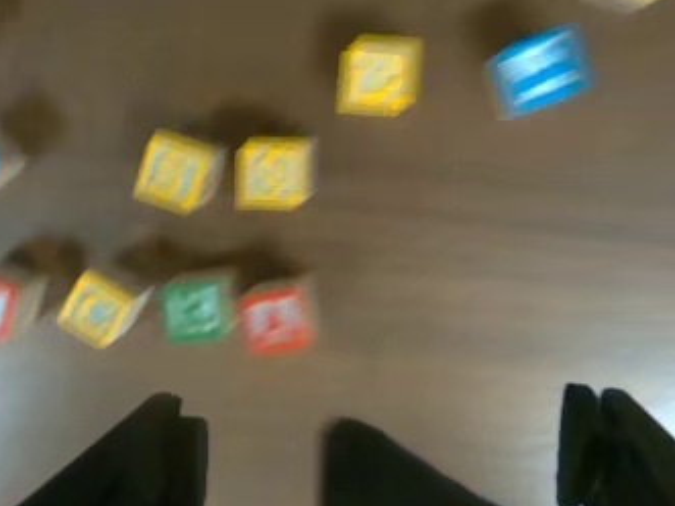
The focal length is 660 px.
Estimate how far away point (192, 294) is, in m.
0.34
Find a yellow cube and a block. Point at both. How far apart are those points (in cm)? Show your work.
Yellow cube: at (276, 160), depth ≈ 32.3 cm
Block: at (384, 58), depth ≈ 31.3 cm
Gap in the image plane ≈ 7.1 cm
Depth gap = 32.3 − 31.3 = 1.0 cm
Total distance = √(gap in the image plane² + depth gap²) = √(7.1² + 1.0²) = 7.2 cm
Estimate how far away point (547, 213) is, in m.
0.34
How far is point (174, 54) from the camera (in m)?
0.35
